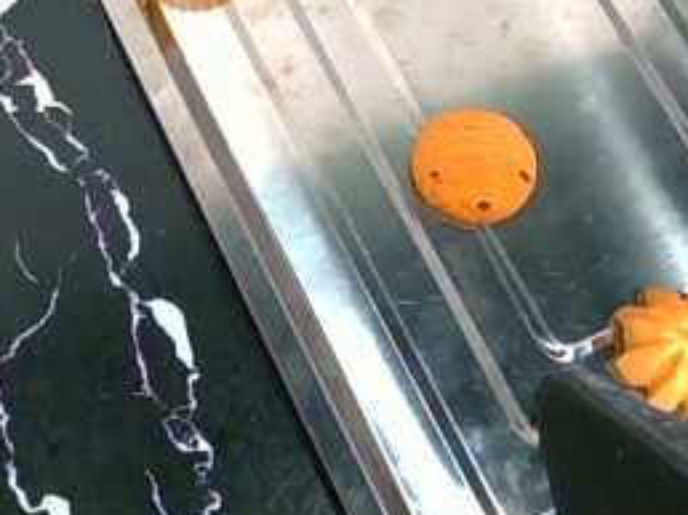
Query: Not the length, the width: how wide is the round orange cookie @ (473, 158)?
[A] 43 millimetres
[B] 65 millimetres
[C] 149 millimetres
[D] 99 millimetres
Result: A
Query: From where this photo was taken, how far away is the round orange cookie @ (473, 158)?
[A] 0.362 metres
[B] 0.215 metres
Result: A
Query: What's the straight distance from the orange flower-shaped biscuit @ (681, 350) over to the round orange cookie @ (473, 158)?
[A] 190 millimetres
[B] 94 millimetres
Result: B
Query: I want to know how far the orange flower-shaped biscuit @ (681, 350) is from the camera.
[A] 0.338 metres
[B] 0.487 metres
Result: A
